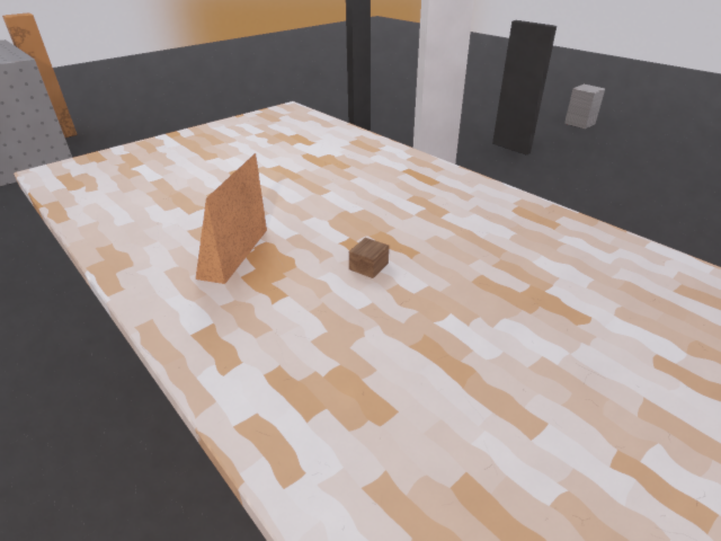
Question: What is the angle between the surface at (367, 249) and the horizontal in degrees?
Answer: 0

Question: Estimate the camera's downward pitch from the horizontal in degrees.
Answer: 36

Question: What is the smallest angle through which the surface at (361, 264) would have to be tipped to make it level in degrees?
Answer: 90

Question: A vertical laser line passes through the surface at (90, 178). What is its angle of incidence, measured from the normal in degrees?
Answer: 0

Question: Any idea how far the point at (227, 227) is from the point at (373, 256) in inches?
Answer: 7.4

